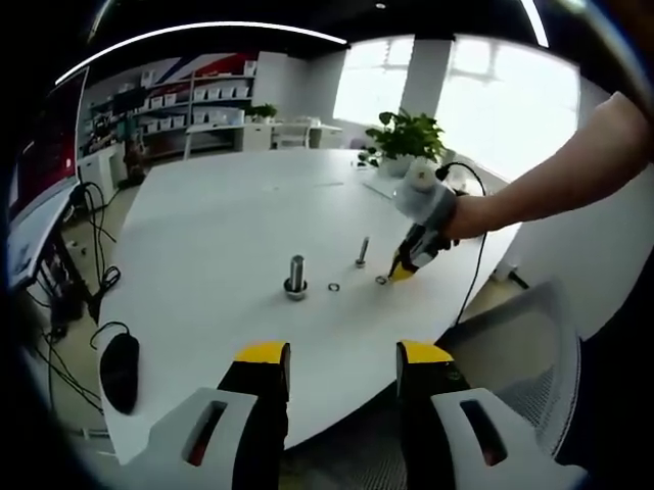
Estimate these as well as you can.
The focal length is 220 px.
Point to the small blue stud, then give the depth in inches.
No small blue stud in view
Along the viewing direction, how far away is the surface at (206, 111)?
~139.2 inches
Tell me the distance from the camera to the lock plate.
Not visible
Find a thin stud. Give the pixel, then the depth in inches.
(363, 254), 15.2 inches
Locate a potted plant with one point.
(409, 138)
